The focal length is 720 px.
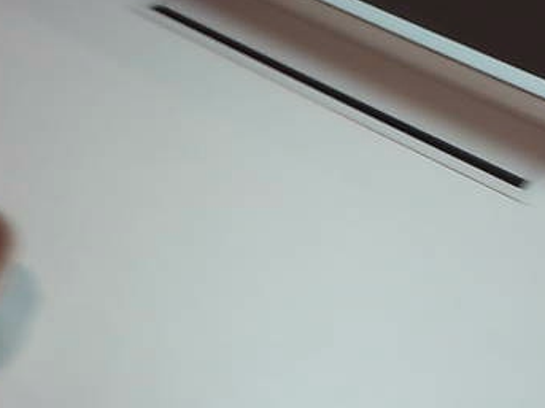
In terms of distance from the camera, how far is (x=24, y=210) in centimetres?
45.4

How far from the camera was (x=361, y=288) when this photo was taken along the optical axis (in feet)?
1.389

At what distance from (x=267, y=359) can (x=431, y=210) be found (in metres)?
0.178

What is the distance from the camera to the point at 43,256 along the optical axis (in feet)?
1.392

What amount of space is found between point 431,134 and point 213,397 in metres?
0.302

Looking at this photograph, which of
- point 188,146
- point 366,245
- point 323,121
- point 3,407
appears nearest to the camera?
point 3,407

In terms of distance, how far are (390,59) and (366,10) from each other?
7.0 cm

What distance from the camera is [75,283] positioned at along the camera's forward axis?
410 millimetres

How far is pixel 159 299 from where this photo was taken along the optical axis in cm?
40.5

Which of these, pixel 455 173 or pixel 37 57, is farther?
pixel 37 57

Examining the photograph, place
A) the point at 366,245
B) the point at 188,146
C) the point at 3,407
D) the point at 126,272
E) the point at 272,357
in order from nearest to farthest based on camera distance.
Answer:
the point at 3,407
the point at 272,357
the point at 126,272
the point at 366,245
the point at 188,146

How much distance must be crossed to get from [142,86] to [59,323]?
24.6cm

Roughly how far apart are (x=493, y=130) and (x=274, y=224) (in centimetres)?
22.5

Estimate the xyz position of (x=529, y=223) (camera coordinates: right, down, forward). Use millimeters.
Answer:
(179, 12, 488)

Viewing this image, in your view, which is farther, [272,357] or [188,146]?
[188,146]

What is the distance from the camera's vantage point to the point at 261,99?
1.911ft

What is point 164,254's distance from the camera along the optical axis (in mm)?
433

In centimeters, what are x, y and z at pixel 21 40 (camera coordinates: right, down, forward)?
(-19.4, -12.6, 61.5)

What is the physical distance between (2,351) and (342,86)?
35.1cm

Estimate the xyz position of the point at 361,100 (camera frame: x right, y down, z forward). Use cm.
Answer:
(7.3, -8.4, 59.6)

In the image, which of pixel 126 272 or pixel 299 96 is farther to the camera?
pixel 299 96

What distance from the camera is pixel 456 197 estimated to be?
0.503 metres

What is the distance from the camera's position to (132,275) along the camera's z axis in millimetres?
418
